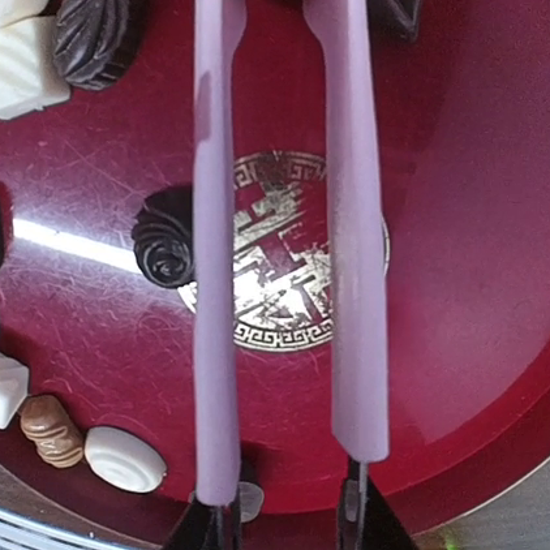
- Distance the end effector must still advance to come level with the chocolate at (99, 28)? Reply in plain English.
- The axial distance from the jaws to the chocolate at (99, 28) is 49 millimetres.
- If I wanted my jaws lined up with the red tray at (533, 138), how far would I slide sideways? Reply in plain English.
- The lateral move that lines the hand up with the red tray at (533, 138) is 83 millimetres to the right.
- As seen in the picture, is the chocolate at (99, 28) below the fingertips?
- No.
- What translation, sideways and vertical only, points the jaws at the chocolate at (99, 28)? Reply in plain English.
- For the TCP to aim directly at the chocolate at (99, 28), the required in-plane correction is 48 millimetres to the left and 100 millimetres up.
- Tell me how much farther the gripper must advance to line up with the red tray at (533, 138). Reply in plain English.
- Along the gripper's pointing direction, the red tray at (533, 138) lies ahead of the fingertips by 71 millimetres.
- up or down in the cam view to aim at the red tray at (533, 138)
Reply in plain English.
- Judging by the wrist camera, the tool tip reaches alignment with the red tray at (533, 138) by moving up.
